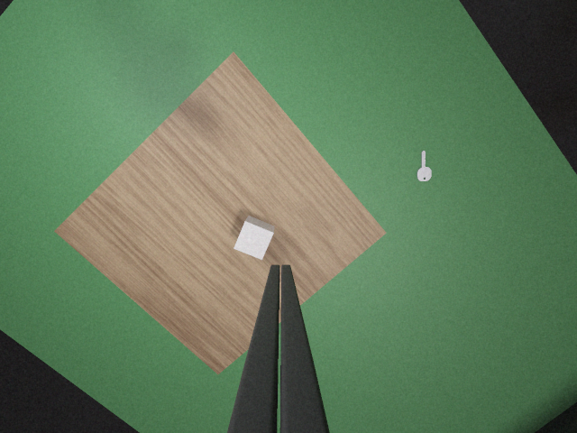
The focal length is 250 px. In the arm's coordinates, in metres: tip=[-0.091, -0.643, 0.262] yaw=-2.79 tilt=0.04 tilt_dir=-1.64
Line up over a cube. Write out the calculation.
Cube: at (254, 237)
Going straight down, the gripper lands at: (278, 199)
Error right in the picture ≈ -0.036 m
Error up in the picture ≈ -0.052 m
Picture right, in the arm's axes = (cos(yaw), sin(yaw)) = (cos(-2.79), sin(-2.79)) = (-0.939, -0.344)
Picture up, in the arm's axes = (-sin(yaw), cos(yaw)) = (0.344, -0.939)
Move = error right * picture right + error up * picture up = -0.036 * (-0.939, -0.344) + (-0.052) * (0.344, -0.939) = (0.016, 0.061) m
Target = tip + move = (-0.091, -0.643) + (0.016, 0.061) = (-0.075, -0.582) m
Distance to move = sqrt(0.016^2 + 0.061^2) = 0.063 m
Already lined up (within 0.02 m)? 0.063 >= 0.02, so no
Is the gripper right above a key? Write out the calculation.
Key: at (424, 170)
Going straight down, the gripper lands at: (278, 199)
Error right in the picture ≈ 0.236 m
Error up in the picture ≈ 0.051 m
Picture right, in the arm's axes = (cos(yaw), sin(yaw)) = (cos(-2.79), sin(-2.79)) = (-0.939, -0.344)
Picture up, in the arm's axes = (-sin(yaw), cos(yaw)) = (0.344, -0.939)
Move = error right * picture right + error up * picture up = 0.236 * (-0.939, -0.344) + 0.051 * (0.344, -0.939) = (-0.204, -0.129) m
Target = tip + move = (-0.091, -0.643) + (-0.204, -0.129) = (-0.295, -0.772) m
Distance to move = sqrt((-0.204)^2 + (-0.129)^2) = 0.241 m
Lined up (within 0.02 m)? 0.241 >= 0.02, so no
